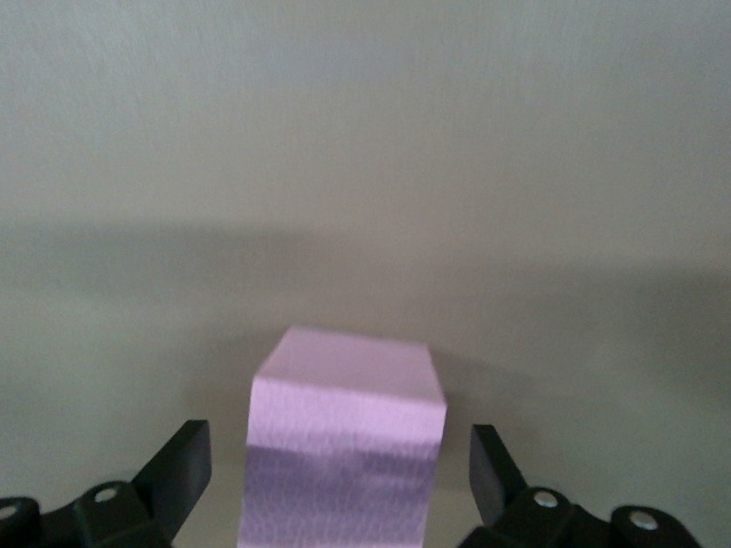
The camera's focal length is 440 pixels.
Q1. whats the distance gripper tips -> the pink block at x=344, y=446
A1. Approx. 3.7 cm.

